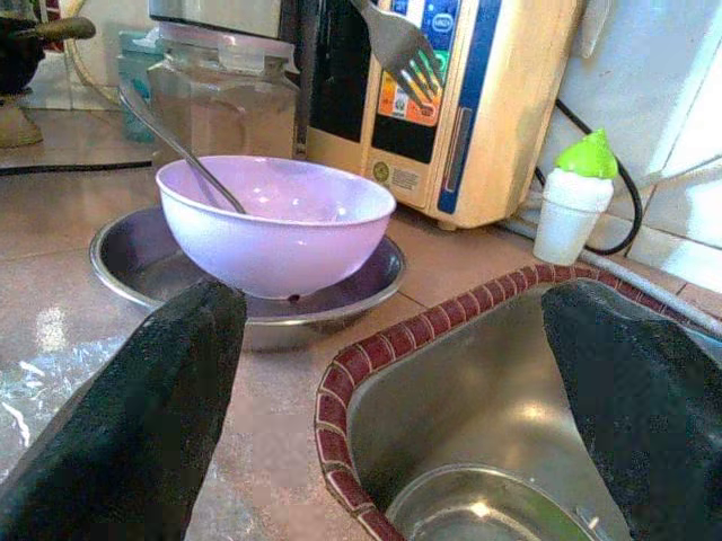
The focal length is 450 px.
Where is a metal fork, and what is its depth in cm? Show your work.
Position in the image: (399, 49)
Edges: (378, 60), (421, 31)
Size in the image = sqrt((421 - 378)^2 + (60 - 31)^2) = 52 px
Physical size: about 2.4 cm
Distance from the camera = focal length * physical size / size in the image = 450 * 2.4 / 52 = 20.8 cm
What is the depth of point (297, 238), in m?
0.233
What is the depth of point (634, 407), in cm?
7.1
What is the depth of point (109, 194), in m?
0.410
